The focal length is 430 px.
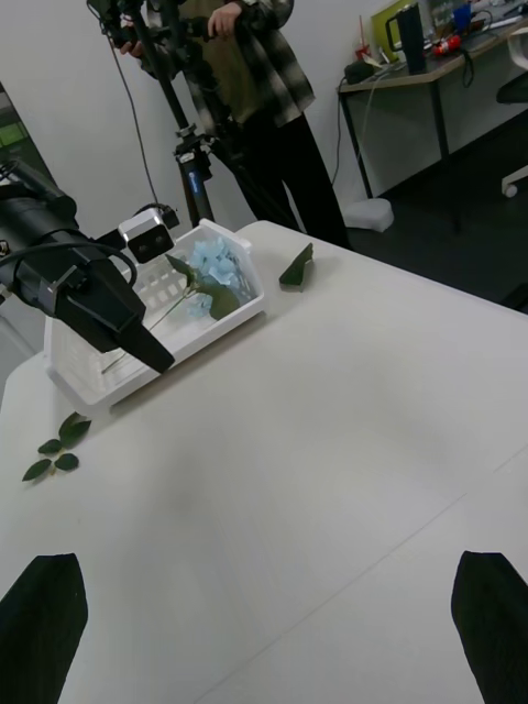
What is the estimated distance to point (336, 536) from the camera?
38.2cm

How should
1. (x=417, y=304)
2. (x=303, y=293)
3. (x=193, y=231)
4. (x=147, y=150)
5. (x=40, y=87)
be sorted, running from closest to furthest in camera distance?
(x=417, y=304), (x=303, y=293), (x=193, y=231), (x=40, y=87), (x=147, y=150)

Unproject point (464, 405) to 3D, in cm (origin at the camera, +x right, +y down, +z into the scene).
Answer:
(20.7, 5.2, 43.2)

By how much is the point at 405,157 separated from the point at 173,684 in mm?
2864

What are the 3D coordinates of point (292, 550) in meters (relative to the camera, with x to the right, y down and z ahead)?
(0.030, 0.178, 0.388)

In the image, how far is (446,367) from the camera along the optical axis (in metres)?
0.479

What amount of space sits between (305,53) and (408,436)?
233.9 cm

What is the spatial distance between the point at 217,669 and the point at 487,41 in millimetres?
2192

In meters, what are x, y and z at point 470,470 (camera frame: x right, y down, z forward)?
(0.186, 0.103, 0.377)

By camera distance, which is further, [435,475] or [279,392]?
[279,392]

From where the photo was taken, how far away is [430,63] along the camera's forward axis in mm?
1795

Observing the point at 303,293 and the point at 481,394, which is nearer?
the point at 481,394

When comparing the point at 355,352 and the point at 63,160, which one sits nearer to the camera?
the point at 355,352

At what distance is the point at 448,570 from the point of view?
0.324 metres

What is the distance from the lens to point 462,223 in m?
2.114

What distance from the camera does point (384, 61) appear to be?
2124 mm

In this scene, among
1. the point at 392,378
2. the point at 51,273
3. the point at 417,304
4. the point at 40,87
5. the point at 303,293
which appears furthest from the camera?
the point at 40,87

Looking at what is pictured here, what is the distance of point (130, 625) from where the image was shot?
15.60 inches

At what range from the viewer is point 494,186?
2.260 m

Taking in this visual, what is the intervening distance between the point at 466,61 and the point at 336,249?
144.4 centimetres

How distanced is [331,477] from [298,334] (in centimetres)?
26.4

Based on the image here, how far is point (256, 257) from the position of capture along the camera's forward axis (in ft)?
3.042

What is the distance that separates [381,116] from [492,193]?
759 millimetres
